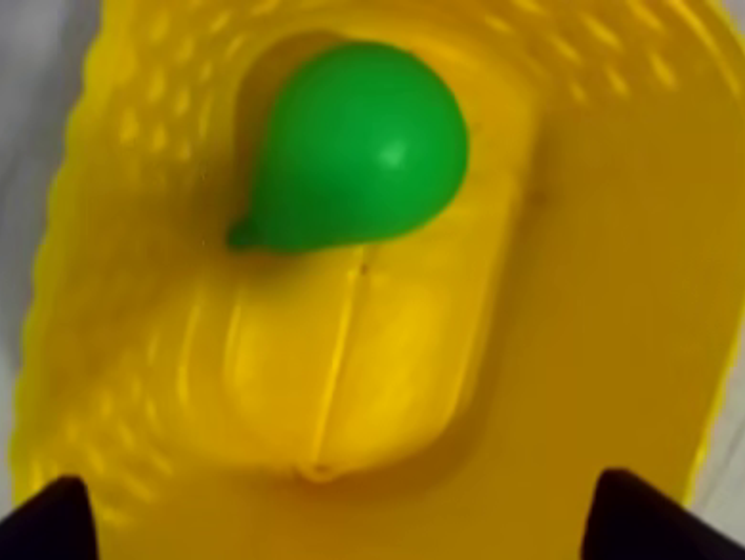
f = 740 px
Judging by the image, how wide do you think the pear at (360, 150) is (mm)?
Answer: 63 millimetres
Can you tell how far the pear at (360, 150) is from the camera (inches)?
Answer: 8.3 inches
